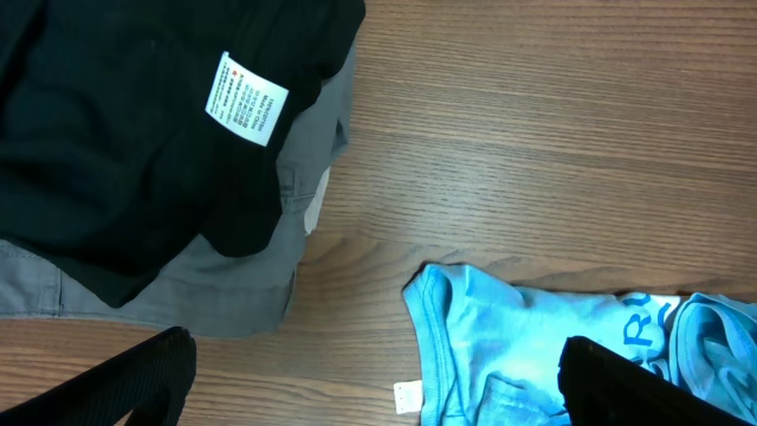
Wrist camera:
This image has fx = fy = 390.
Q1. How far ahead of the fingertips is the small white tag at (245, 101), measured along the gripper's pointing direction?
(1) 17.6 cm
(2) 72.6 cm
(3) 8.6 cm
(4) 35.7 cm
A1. (3) 8.6 cm

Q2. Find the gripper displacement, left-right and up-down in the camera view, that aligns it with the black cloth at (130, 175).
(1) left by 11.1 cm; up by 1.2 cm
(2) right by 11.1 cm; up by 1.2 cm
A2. (1) left by 11.1 cm; up by 1.2 cm

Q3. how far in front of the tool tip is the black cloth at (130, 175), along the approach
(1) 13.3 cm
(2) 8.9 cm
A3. (2) 8.9 cm

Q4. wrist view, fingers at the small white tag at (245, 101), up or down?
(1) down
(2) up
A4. (2) up

